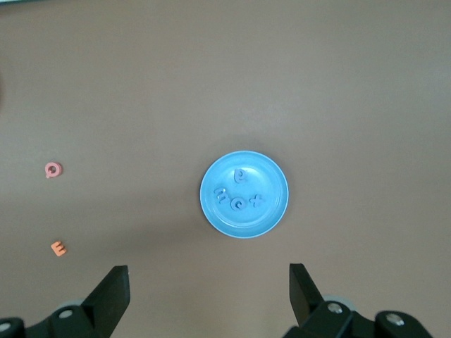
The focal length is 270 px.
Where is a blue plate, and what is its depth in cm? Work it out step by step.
Pixel: (244, 186)
Endpoints: (200, 194), (288, 194)
Apparent size = 288 - 200 = 88 px
True size ≈ 19.7 cm
Depth = focal length * true size / apparent size = 270 * 19.7 / 88 = 60.4 cm
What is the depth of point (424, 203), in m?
0.642
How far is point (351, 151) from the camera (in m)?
0.627
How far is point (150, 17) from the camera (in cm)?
59.1
